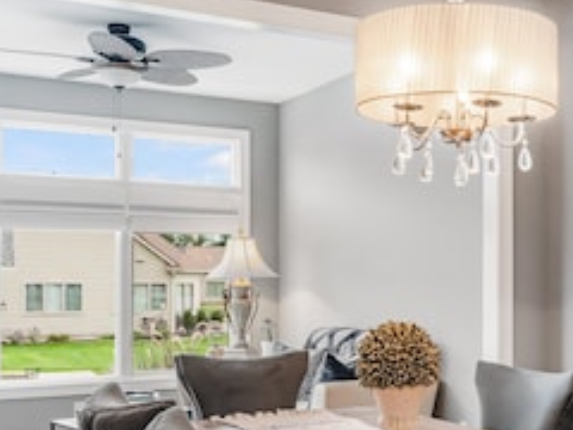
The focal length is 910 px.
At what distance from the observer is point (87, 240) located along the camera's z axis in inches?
297

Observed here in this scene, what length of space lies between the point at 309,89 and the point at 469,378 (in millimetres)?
3191

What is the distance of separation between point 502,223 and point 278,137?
3866mm

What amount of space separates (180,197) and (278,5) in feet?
12.7

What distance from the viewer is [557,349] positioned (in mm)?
4407

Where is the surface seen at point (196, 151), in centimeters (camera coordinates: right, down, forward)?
(-72, -52, 792)

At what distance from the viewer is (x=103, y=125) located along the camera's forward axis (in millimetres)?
7512

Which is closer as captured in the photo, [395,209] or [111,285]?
[395,209]

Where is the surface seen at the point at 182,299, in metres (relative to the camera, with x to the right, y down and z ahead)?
(-0.83, 0.71, 7.81)

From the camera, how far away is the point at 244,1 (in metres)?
3.97

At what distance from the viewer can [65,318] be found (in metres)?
7.44

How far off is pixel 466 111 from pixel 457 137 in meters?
0.12

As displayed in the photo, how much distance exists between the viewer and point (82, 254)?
295 inches

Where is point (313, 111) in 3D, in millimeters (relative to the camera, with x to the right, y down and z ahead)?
(239, -826, 7380)

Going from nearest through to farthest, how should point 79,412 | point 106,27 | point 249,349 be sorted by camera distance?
point 79,412
point 106,27
point 249,349

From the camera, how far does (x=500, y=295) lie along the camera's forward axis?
4416 millimetres

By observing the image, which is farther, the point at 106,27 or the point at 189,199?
the point at 189,199

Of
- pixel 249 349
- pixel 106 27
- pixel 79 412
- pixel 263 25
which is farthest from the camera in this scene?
pixel 249 349

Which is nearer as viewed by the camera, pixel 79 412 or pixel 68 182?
pixel 79 412

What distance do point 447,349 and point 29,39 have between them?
130 inches

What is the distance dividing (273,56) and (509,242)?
2609 mm

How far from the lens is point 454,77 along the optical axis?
2.37 m

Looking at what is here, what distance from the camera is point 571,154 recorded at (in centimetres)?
436
